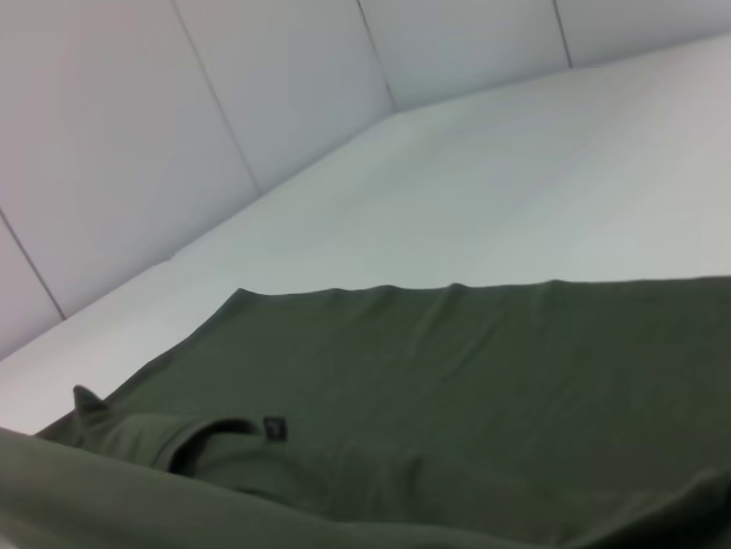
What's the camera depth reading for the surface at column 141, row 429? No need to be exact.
Approx. 0.54 meters

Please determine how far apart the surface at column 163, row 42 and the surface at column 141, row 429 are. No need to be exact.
Approx. 0.72 meters

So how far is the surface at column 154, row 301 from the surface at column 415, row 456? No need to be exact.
Approx. 0.57 meters

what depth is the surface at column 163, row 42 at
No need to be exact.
Approx. 1.08 meters

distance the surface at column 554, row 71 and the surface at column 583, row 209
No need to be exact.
Approx. 0.65 meters

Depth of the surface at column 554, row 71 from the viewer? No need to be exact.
Approx. 1.20 meters

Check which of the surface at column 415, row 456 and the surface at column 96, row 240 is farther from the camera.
The surface at column 96, row 240

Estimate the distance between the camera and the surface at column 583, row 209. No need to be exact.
Approx. 0.63 meters

